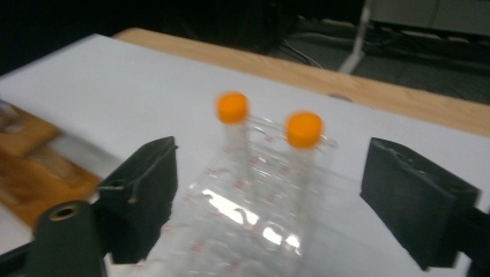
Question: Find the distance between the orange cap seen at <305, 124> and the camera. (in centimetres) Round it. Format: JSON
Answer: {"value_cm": 14}

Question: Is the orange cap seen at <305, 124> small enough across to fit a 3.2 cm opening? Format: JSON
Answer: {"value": true}

